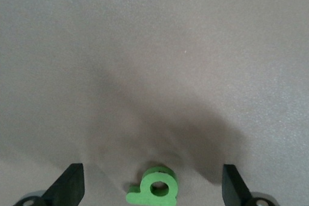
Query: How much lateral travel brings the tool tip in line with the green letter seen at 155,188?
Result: right 0.002 m
